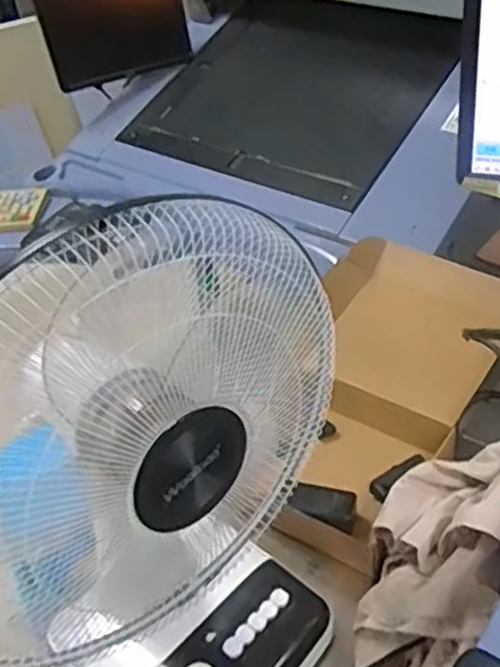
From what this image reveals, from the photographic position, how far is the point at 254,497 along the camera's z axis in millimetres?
922

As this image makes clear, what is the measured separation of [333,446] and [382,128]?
36.60 inches

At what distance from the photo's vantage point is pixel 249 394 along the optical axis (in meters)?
0.889

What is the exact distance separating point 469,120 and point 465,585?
1.859ft

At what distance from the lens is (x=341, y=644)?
3.284ft

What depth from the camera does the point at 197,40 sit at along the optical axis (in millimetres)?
2035

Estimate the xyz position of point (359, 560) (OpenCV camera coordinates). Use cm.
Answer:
(16.6, 33.5, 107.1)

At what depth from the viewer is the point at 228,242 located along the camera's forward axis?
70.9 cm

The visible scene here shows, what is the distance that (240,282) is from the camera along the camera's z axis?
75.1 cm

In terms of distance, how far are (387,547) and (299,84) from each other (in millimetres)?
1301

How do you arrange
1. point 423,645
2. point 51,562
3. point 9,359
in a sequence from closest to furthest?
point 9,359, point 51,562, point 423,645

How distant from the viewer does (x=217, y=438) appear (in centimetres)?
71.6

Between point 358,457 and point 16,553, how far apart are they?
2.049 feet

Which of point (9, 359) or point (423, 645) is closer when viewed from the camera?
point (9, 359)

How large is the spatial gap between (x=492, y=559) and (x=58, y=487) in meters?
0.535

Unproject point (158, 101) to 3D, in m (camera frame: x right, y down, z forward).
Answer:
(-0.236, -0.632, 1.976)

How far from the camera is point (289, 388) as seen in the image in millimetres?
906

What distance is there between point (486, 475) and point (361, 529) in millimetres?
213

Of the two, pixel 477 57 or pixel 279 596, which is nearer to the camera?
pixel 477 57

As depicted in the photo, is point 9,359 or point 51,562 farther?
point 51,562

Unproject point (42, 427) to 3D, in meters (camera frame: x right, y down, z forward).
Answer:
(-0.183, 0.083, 0.709)

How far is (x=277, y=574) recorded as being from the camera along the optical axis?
39.48 inches

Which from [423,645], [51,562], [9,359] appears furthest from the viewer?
[423,645]
